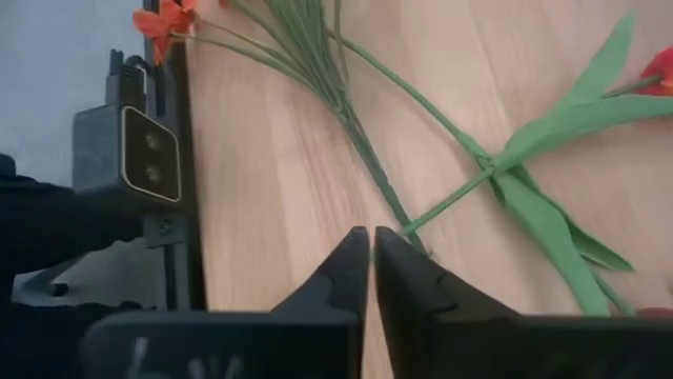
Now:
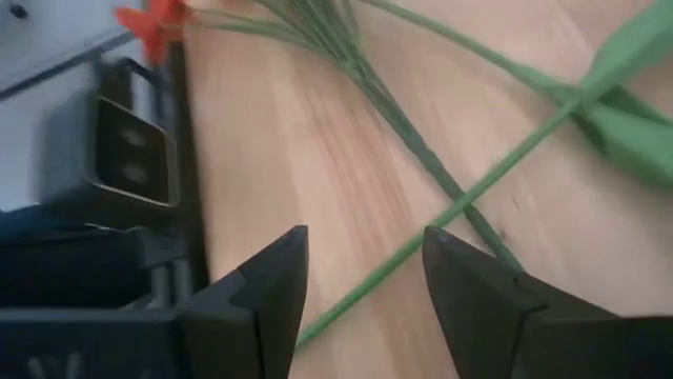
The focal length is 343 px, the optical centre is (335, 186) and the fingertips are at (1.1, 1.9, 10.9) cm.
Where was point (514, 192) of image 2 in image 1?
[444, 225]
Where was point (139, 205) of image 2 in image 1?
[155, 201]
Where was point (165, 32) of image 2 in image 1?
[173, 36]
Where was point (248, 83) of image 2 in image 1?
[247, 99]
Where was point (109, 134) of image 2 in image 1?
[136, 140]
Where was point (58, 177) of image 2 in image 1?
[96, 175]
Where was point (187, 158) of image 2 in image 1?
[187, 158]
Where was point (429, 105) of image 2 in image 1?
[394, 151]
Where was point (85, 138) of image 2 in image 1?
[122, 146]
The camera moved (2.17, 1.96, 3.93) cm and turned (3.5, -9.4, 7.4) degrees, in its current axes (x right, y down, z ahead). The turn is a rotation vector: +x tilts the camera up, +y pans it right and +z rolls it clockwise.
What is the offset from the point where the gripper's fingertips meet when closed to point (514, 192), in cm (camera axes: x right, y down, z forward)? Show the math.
Match in image 1: (444, 225)
Lens distortion: small
Corrected for the turn = (444, 225) rotated by (-3.5, 9.4, -7.4) degrees = (517, 231)
Parallax in y = 231 − 192 = 39 px
Pixels from centre = 231 − 186 = 45 px
Depth = (focal length × move down − pixels from centre × move ahead) / parallax = (343 × 1.96 − 45 × 3.93) / 39 = (672.28 − 176.85) / 39 = 495.43 / 39 = 12.7 cm
Right of the camera = (x − centre x) × depth / focal length = (514 − 335) × 12.7 / 343 = 6.6 cm
Down from the camera = (y − centre y) × depth / focal length = (192 − 186) × 12.7 / 343 = 0.2 cm
From the fingertips = (right, down, depth) − fingertips = (6.6, 0.2, 12.7) − (1.1, 1.9, 10.9) = (5.5, -1.7, 1.8) cm
Between the fingers? no
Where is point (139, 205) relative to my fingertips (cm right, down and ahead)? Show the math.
Match in image 1: (155, 201)
Lens distortion: small
Corrected for the turn = (155, 201) rotated by (-3.5, 9.4, -7.4) degrees = (225, 239)
Parallax in x = 225 − 139 = 86 px
Pixels from centre = 225 − 335 = -110 px
Depth = (focal length × move right − pixels from centre × move ahead) / parallax = (343 × 2.17 − (-110) × 3.93) / 86 = (744.31 − (-432.3)) / 86 = 1176.61 / 86 = 13.7 cm
Right of the camera = (x − centre x) × depth / focal length = (139 − 335) × 13.7 / 343 = -7.8 cm
Down from the camera = (y − centre y) × depth / focal length = (205 − 186) × 13.7 / 343 = 0.8 cm
From the fingertips = (right, down, depth) − fingertips = (-7.8, 0.8, 13.7) − (1.1, 1.9, 10.9) = (-8.9, -1.1, 2.8) cm
Between the fingers? no
